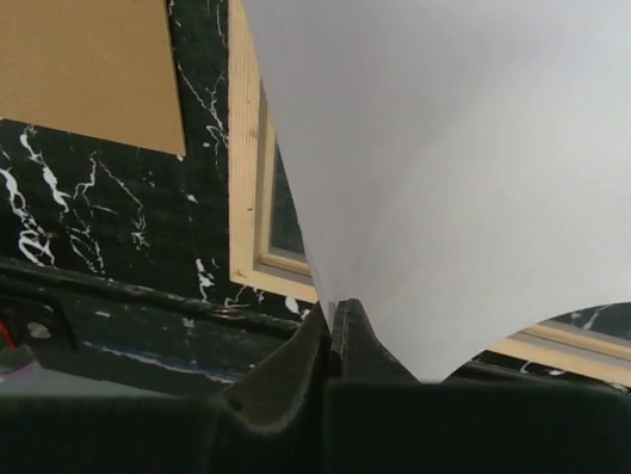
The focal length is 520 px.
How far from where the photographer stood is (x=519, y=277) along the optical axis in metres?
0.268

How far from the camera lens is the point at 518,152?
0.747 feet

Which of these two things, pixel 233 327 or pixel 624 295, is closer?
pixel 624 295

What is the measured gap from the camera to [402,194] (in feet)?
0.815

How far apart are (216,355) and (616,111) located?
1.124 ft

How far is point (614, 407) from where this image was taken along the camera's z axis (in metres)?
0.031

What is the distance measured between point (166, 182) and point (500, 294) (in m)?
0.206

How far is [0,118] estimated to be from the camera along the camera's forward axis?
32.5 cm

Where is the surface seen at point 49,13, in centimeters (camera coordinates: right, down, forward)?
(-12.9, -10.8, 26.5)

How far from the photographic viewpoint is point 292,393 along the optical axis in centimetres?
7.9

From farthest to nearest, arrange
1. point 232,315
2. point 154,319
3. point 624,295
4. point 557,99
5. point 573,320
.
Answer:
point 154,319 > point 232,315 > point 573,320 > point 624,295 > point 557,99

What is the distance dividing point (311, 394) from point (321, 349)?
0.023 meters

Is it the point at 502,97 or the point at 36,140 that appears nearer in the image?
the point at 502,97

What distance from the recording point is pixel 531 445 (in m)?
0.030

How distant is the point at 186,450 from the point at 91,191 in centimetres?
34.3

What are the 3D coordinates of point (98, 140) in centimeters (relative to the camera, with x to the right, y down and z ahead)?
(-12.6, -5.6, 31.5)

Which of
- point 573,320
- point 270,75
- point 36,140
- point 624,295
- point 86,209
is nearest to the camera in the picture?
point 270,75

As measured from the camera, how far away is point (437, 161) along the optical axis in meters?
0.237

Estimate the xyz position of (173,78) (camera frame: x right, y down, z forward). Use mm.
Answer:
(-71, -80, 270)

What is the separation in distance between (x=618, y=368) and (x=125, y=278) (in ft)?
1.129

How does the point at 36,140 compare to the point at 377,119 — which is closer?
the point at 377,119

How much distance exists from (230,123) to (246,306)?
0.535 ft

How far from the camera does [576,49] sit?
19.6 centimetres
